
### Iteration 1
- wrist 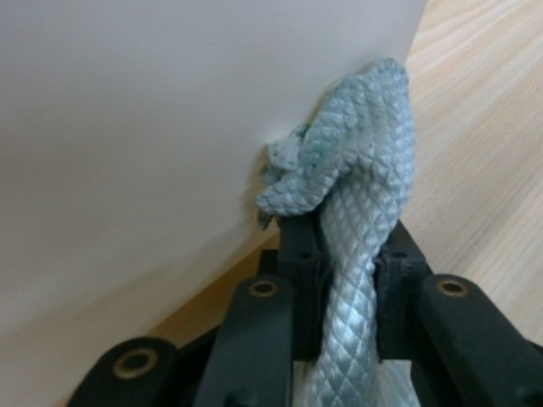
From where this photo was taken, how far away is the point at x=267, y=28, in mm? approximately 65 mm
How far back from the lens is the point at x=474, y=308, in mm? approximately 61 mm

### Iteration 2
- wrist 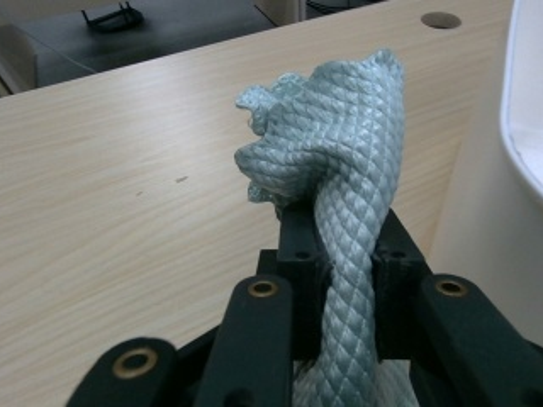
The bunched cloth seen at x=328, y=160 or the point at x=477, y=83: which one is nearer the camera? the bunched cloth seen at x=328, y=160
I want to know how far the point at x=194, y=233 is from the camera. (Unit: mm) approximately 260 mm
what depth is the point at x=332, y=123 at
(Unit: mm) approximately 91 mm

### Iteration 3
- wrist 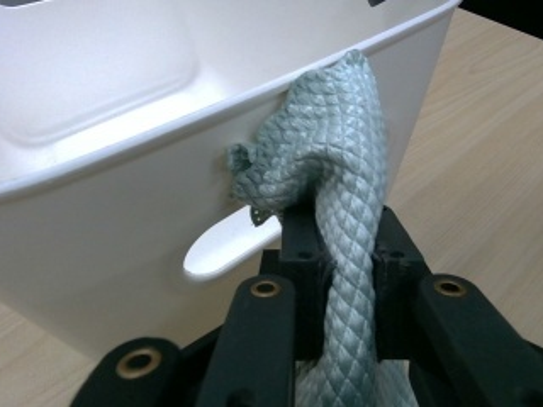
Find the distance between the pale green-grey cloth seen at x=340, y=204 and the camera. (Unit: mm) approximately 84 mm
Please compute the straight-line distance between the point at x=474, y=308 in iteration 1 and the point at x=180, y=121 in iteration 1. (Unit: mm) approximately 61 mm

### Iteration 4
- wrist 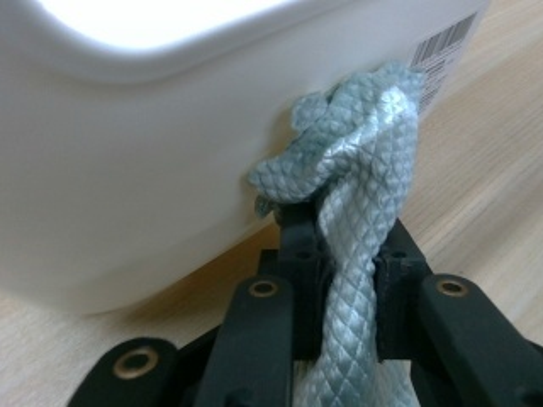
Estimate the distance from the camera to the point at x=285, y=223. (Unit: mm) approximately 89 mm
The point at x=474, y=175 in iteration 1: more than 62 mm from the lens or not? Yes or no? yes
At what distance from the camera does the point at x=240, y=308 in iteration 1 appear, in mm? approximately 65 mm
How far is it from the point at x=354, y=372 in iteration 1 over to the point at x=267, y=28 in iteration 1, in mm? approximately 68 mm
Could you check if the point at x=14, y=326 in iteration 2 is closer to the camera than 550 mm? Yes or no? yes
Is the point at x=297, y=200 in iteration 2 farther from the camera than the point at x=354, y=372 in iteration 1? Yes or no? yes
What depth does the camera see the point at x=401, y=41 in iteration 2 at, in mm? approximately 412 mm
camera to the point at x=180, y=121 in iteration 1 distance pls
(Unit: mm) approximately 67 mm
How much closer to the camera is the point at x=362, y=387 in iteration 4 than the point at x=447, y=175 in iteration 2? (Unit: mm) 199 mm
